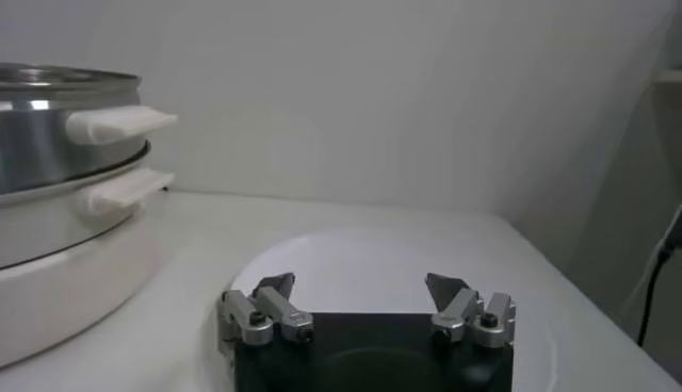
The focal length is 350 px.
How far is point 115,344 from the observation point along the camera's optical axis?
0.32m

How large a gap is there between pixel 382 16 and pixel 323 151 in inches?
9.72

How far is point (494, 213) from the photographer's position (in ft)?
2.28

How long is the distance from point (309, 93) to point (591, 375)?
536mm

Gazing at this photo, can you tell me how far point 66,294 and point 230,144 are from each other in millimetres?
395

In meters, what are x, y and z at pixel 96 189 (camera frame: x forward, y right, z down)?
(0.286, -0.206, -0.007)

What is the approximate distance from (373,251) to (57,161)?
35.4 centimetres

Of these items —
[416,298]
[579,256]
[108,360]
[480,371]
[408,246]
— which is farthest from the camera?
[579,256]

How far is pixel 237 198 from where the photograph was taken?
671mm

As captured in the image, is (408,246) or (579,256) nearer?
(408,246)

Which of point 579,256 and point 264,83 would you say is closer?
point 264,83

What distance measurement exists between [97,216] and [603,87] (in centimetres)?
76.0

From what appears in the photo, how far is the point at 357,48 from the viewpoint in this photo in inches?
22.90

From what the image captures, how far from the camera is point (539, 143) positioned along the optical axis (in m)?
0.64

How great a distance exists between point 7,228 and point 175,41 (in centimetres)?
43.4

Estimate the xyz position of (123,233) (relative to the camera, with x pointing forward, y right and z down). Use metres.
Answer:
(0.344, -0.220, 0.036)

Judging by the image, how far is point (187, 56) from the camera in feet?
1.92

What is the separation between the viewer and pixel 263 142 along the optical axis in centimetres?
64.2

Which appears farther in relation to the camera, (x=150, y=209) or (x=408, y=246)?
(x=150, y=209)

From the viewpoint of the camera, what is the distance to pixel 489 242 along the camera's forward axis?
0.57m

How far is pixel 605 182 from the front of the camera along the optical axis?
66.4 centimetres

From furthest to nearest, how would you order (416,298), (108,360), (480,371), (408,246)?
1. (408,246)
2. (416,298)
3. (108,360)
4. (480,371)

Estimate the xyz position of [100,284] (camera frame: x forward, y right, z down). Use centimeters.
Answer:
(32.1, -22.7, 8.1)
